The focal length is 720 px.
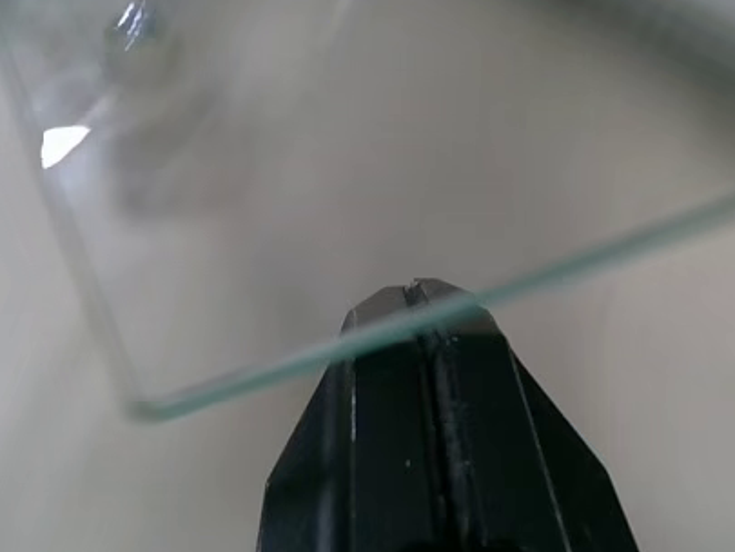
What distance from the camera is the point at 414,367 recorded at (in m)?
0.07

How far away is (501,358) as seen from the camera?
0.234 feet

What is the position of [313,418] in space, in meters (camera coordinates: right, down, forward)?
(-0.005, 0.014, 0.071)

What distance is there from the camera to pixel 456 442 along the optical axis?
0.06 meters

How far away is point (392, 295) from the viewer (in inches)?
3.26

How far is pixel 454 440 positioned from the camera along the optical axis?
0.06 meters

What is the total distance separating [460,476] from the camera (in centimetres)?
6.1

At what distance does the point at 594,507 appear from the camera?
60 millimetres

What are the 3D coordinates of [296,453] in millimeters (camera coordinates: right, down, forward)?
(-7, 17, 68)

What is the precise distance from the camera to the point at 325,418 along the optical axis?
0.07m

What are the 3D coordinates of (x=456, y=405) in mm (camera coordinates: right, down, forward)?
(8, 12, 66)

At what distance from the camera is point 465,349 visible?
0.236 ft
